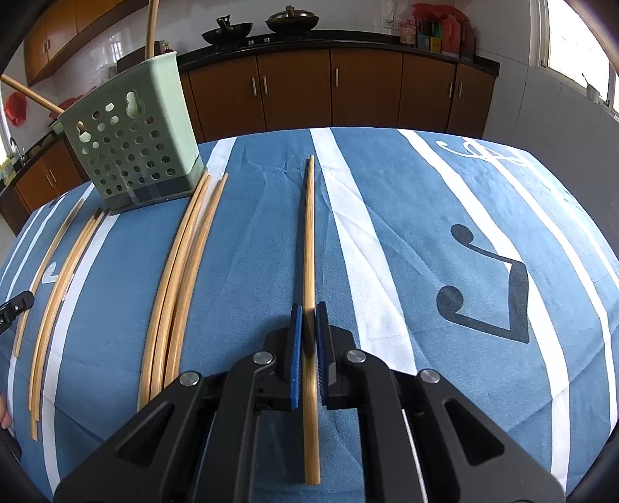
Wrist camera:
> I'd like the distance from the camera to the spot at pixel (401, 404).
6.4 centimeters
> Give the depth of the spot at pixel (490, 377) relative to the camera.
9.5 centimeters
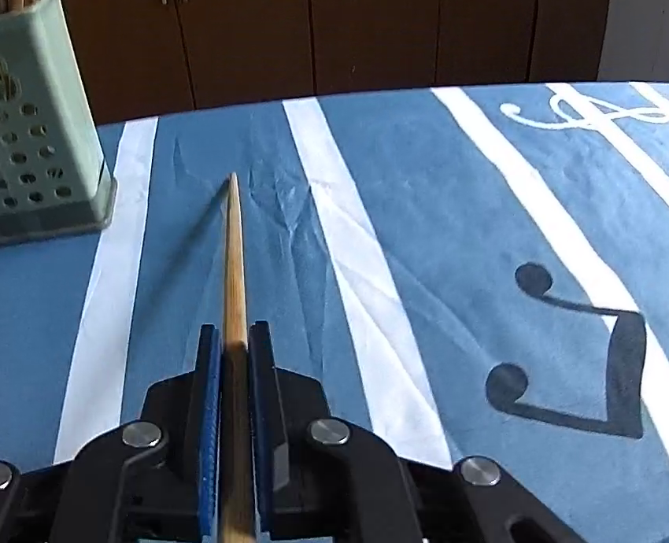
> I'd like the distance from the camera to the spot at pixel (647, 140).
36.1 centimeters
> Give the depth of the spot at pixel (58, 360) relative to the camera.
20.5 centimeters
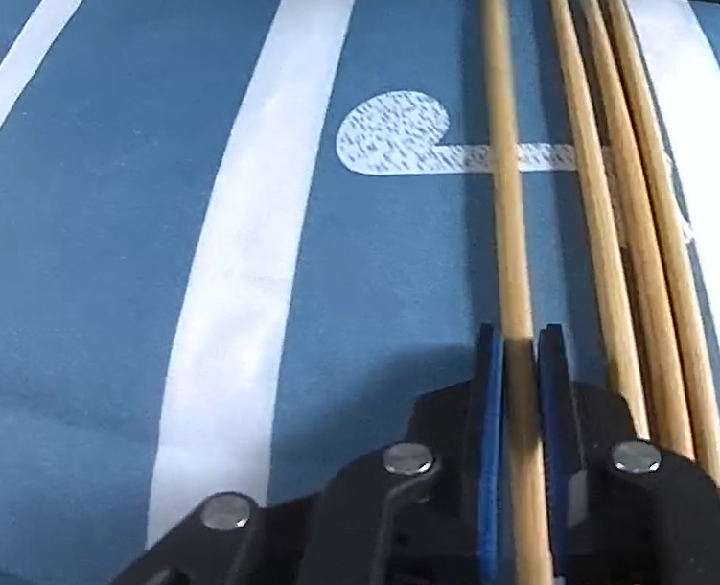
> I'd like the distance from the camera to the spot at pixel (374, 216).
15.3 centimeters
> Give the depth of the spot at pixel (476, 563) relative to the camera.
6.9 centimeters
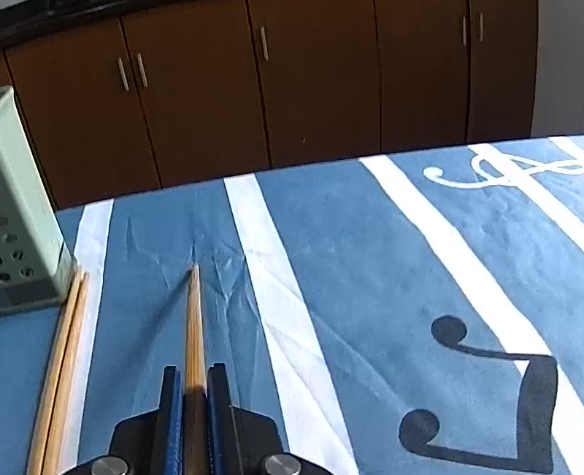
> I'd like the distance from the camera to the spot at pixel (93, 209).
38.5 centimeters
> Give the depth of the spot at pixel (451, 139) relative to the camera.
168.8 centimeters
